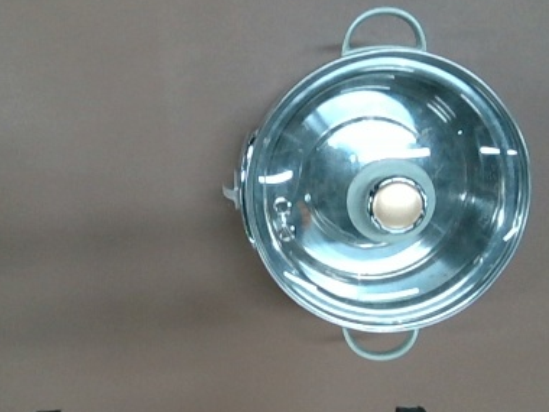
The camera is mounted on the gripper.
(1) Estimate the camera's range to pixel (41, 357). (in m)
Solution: 0.641
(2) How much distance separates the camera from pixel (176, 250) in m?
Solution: 0.620
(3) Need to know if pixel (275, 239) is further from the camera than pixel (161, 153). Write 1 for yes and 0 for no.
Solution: 0
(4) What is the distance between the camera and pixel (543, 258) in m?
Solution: 0.610
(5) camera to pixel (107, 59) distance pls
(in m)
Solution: 0.593
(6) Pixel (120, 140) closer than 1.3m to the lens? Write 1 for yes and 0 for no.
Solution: 1
